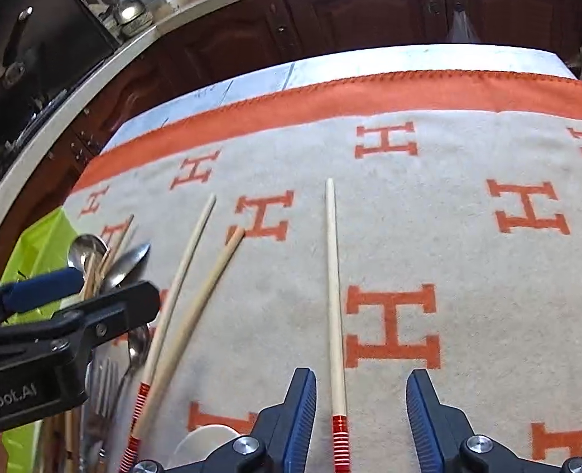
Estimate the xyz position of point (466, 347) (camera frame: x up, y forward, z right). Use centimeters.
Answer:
(-5.0, 13.7, 8.1)

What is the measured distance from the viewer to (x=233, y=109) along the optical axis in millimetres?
375

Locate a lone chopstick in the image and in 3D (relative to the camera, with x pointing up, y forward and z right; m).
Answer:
[338,361], at (-0.060, 0.157, 0.022)

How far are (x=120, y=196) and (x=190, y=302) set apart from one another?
21.0cm

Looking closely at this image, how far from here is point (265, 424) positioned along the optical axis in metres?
0.085

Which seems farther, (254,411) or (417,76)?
(417,76)

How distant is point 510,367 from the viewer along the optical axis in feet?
0.403

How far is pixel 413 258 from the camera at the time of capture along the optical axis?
0.177m

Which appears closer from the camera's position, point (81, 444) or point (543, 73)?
point (81, 444)

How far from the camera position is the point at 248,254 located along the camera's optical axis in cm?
22.2

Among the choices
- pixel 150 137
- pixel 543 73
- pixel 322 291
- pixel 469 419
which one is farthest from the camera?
pixel 150 137

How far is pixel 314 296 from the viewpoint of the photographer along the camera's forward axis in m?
0.184

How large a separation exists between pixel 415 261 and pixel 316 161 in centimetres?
11.9

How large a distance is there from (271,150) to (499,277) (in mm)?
207

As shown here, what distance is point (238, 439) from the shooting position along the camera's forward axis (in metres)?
0.075

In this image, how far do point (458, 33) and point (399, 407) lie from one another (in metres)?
0.837

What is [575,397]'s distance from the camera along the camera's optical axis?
10.1 cm

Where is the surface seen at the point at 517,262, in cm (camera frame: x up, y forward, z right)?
(-1.0, 15.2, 11.9)
